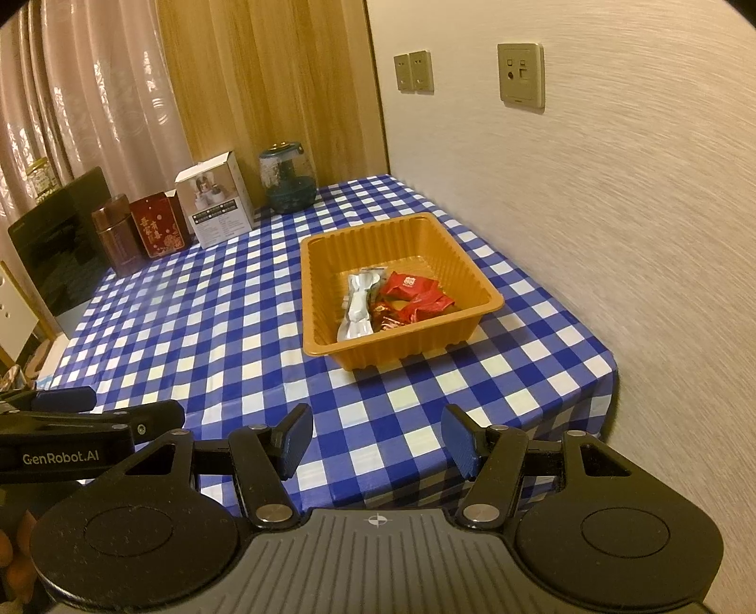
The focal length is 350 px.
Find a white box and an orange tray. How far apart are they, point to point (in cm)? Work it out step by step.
White box: pixel (211, 190), depth ≈ 67.8 cm
Orange tray: pixel (410, 243), depth ≈ 55.9 cm
Offset in the image plane ≈ 45.1 cm
Depth offset = 67.8 - 55.9 = 11.9 cm
Distance = √(offset in the image plane² + depth offset²) = √(45.1² + 11.9²) = 46.6 cm
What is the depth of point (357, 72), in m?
0.727
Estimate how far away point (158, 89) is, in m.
1.110
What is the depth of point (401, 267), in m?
0.549
